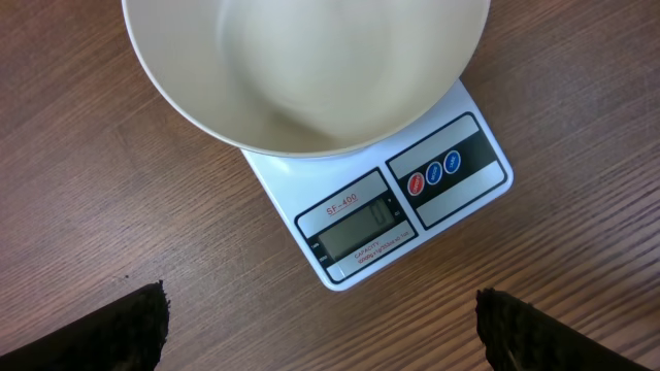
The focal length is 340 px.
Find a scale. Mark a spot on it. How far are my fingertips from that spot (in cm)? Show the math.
Where the fingertips would meet: pixel (326, 304), depth: about 9.5 cm
Scale: pixel (367, 201), depth: about 22.8 cm
Ahead = object depth - fingertip depth = 22.8 - 9.5 = 13.3 cm
Right of the fingertips: about 2.6 cm
Down from the fingertips: about -2.4 cm
Straight-line distance = sqrt(ahead^2 + right^2 + down^2) = sqrt(13.3^2 + 2.6^2 + (-2.4)^2) = 13.8 cm
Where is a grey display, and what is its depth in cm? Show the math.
Location: (369, 222)
Edge pixels: (326, 248), (389, 210)
Size in the image = sqrt((389 - 326)^2 + (248 - 210)^2) = 74 px
True size: about 5.1 cm
Depth = focal length * true size / size in the image = 340 * 5.1 / 74 = 23.4 cm
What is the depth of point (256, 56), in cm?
21.3
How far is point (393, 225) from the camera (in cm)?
22.9
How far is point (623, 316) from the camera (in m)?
0.241
